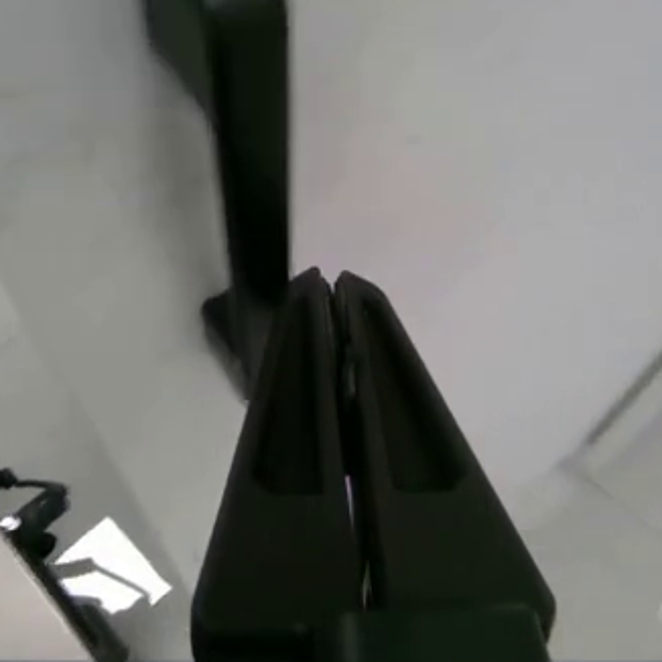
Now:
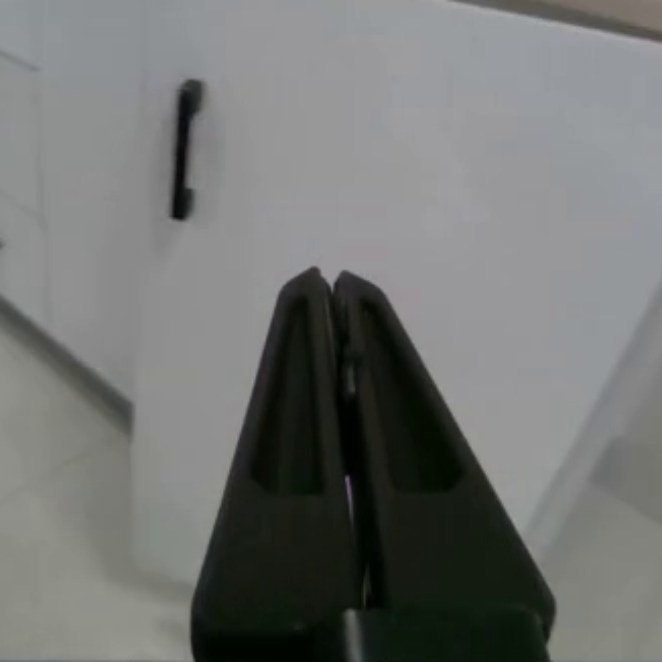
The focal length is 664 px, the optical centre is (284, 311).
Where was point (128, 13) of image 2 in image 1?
out of view
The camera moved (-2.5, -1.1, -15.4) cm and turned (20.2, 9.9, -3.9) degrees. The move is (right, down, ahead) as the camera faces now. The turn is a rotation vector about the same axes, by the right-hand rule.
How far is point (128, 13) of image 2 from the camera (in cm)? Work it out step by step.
Same point in image 1: out of view, so can't triangulate
Depth ~ 67.8 cm
